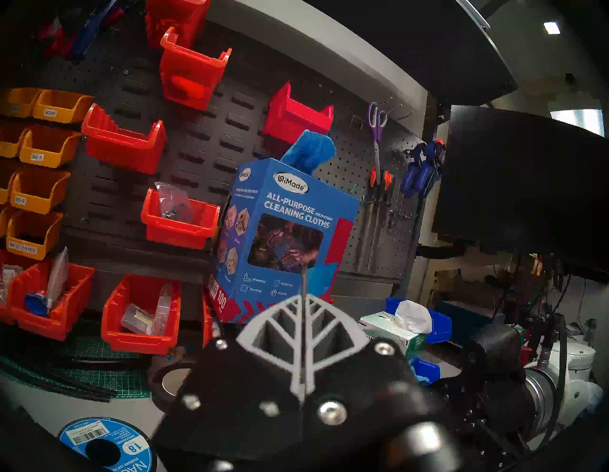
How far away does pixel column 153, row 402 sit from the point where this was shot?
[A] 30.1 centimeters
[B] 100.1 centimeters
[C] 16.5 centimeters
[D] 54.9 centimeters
A
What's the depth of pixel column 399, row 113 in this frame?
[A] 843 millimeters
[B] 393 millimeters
A
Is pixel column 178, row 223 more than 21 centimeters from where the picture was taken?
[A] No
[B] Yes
B
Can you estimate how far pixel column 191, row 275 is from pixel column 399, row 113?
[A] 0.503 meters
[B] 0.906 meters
B
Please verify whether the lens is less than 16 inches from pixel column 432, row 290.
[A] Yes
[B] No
B
